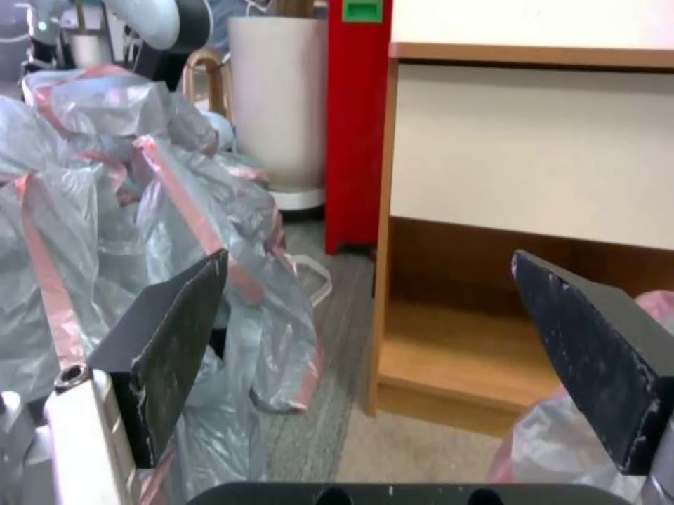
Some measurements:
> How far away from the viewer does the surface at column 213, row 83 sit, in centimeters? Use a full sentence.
The estimated depth of the surface at column 213, row 83 from the camera is 180.3 cm.
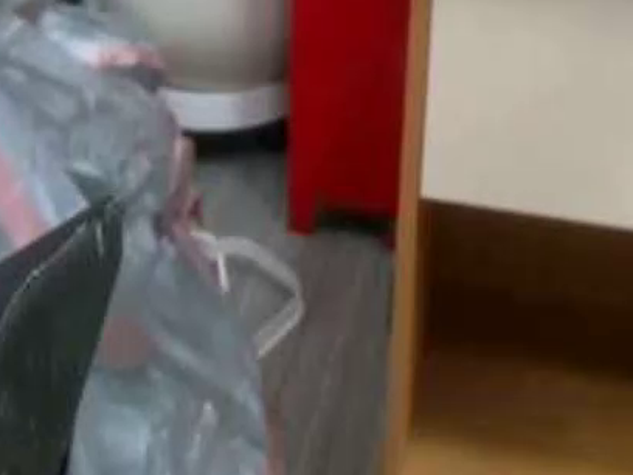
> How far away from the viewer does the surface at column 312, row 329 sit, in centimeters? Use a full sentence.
The estimated depth of the surface at column 312, row 329 from the camera is 89.8 cm.
